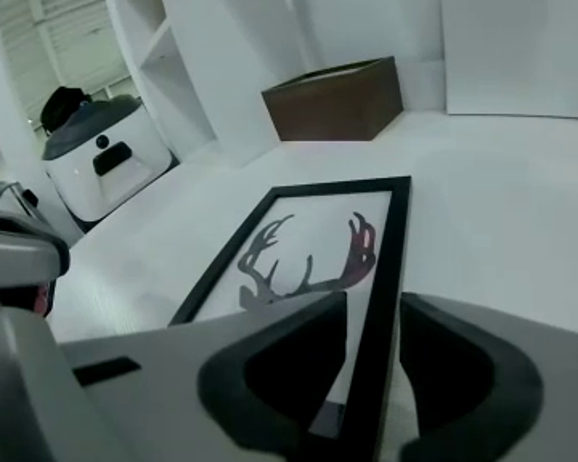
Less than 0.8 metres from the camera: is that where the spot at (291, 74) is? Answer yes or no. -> Yes
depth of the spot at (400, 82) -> 0.318 metres or so.
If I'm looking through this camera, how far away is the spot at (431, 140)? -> Approximately 0.245 metres.
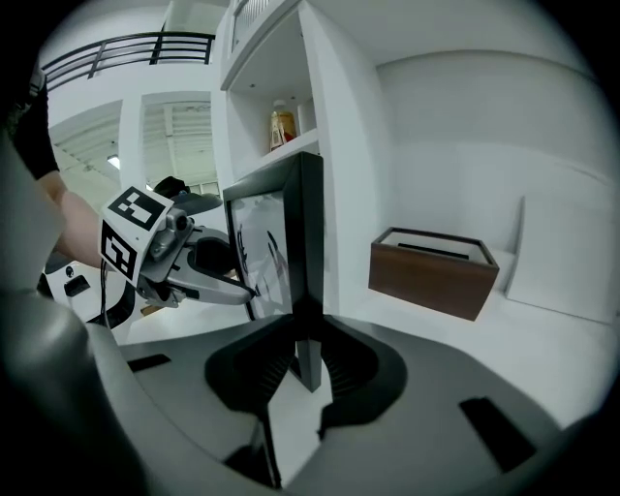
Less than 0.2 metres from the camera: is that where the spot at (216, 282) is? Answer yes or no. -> Yes
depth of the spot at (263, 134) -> 0.323 metres or so.
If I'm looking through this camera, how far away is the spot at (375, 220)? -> Approximately 0.239 metres.
